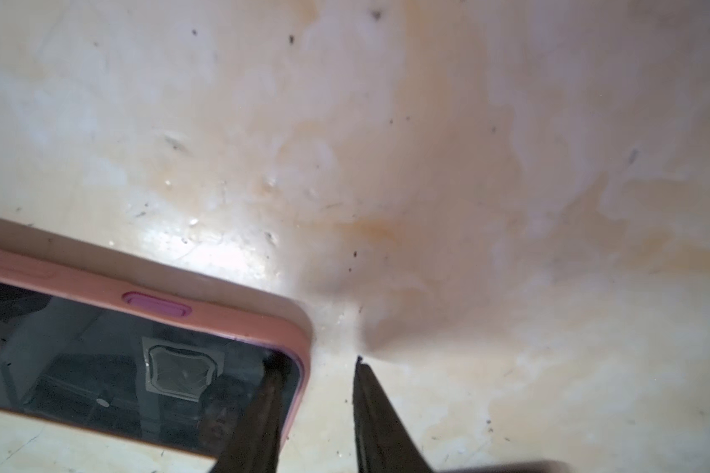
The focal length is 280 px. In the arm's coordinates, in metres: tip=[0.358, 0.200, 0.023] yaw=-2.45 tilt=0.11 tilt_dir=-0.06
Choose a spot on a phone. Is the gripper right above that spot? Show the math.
Phone: pixel (38, 339)
Spot straight below the gripper: (316, 360)
Offset right in the picture ~ -0.093 m
Offset up in the picture ~ 0.015 m
Picture right, in the arm's axes = (cos(yaw), sin(yaw)) = (cos(-2.45), sin(-2.45)) = (-0.770, -0.638)
Picture up, in the arm's axes = (-sin(yaw), cos(yaw)) = (0.638, -0.770)
Move = offset right * picture right + offset up * picture up = -0.093 * (-0.770, -0.638) + 0.015 * (0.638, -0.770) = (0.081, 0.048) m
New position = tip + move = (0.358, 0.200) + (0.081, 0.048) = (0.439, 0.248) m
Length of the move = sqrt(0.081**2 + 0.048**2) = 0.094 m
Lined up (within 0.02 m)? 0.094 >= 0.02, so no
